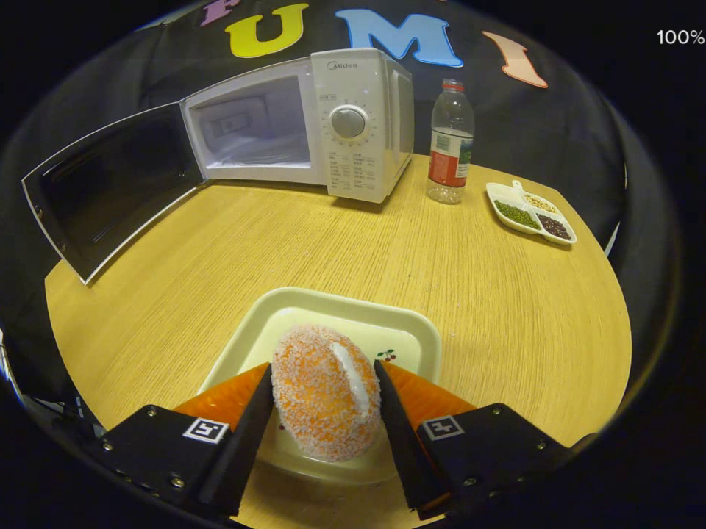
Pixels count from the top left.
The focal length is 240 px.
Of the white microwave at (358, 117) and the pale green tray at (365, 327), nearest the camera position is the pale green tray.
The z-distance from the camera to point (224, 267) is 23.2 cm.
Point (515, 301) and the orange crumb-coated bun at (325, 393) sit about 20.8 cm from each other.
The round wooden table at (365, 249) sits 25.4 cm from the camera.
